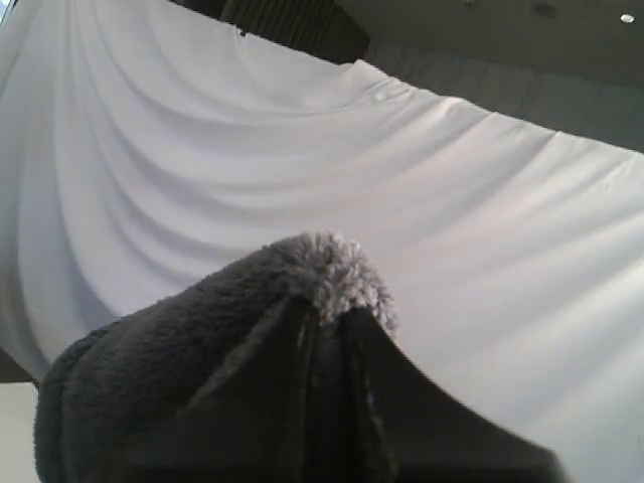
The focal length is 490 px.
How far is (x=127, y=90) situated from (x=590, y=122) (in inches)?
171.94

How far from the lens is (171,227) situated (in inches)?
59.55

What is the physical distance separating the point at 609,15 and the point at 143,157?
4.008 m

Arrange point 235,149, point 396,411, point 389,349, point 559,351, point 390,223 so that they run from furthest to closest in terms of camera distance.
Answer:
1. point 235,149
2. point 390,223
3. point 559,351
4. point 389,349
5. point 396,411

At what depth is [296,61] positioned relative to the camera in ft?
4.529

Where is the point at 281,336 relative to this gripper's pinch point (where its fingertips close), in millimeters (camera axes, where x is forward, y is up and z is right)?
(-24, 11, -9)

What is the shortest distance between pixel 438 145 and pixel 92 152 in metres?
1.261

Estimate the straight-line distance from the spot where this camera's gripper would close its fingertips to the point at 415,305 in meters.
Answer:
0.962

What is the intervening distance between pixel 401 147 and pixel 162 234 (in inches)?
31.52

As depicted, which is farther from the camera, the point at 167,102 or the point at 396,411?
the point at 167,102

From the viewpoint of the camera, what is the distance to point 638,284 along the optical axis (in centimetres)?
87.7

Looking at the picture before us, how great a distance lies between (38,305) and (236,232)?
91.4 cm

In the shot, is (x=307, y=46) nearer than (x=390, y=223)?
No

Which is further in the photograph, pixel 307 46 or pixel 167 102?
pixel 307 46

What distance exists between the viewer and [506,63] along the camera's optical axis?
5.141 m

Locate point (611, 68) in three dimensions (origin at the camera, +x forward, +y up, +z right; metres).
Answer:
(4.547, 1.381, 2.635)

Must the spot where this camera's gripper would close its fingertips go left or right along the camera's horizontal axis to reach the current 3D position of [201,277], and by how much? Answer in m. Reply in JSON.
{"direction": "left", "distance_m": 0.340}

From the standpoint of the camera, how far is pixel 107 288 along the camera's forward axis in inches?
62.71

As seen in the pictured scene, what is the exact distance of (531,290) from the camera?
3.114 feet

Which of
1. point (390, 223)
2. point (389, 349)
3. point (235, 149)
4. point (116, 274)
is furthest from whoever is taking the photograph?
point (116, 274)

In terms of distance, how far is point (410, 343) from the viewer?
3.414ft

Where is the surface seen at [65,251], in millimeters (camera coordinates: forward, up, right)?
(1753, -106, -894)

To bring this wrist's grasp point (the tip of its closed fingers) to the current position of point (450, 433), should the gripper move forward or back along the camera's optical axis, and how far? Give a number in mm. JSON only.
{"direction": "back", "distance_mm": 58}

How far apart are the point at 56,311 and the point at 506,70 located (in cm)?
479.9

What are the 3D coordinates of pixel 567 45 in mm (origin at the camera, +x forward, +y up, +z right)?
(4520, 1582, 2220)

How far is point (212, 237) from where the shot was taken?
1.423 metres

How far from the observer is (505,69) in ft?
16.892
